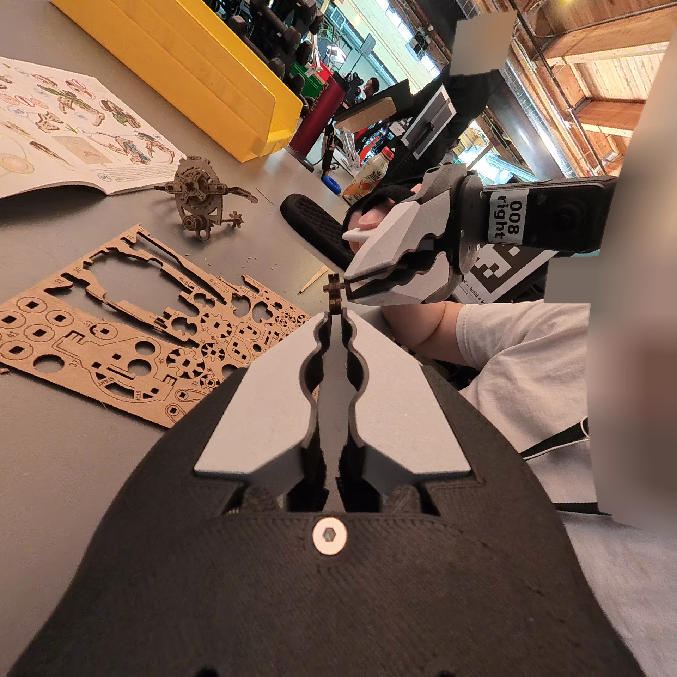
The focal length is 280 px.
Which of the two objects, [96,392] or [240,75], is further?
[240,75]

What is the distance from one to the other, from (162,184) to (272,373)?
28.9 cm

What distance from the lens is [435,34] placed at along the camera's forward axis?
15.270 feet

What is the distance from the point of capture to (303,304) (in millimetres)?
316

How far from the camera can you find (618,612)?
0.632 feet

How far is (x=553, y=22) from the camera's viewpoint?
411.8 cm

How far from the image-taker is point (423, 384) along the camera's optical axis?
0.088 meters

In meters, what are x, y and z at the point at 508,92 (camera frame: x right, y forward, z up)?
(2.834, 4.722, 4.089)

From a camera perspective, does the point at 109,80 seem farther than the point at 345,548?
Yes

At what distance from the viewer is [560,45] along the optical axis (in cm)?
403.8

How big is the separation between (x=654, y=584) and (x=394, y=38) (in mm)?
6939

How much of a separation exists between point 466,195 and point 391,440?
0.649ft

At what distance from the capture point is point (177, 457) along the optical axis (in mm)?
68

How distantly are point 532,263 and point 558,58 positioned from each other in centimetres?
564.5

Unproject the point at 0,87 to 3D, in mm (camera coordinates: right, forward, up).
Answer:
(-252, 212, 187)

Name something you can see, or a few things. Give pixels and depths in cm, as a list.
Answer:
- grey worktop (55, 476): 11.5 cm
- yellow bin (205, 73): 36.9 cm
- half-built wooden model (199, 197): 24.3 cm
- open instruction booklet (73, 124): 24.0 cm
- punched-out plywood sheet (121, 329): 16.4 cm

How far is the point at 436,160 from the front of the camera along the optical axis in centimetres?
191.6

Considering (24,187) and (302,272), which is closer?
(24,187)
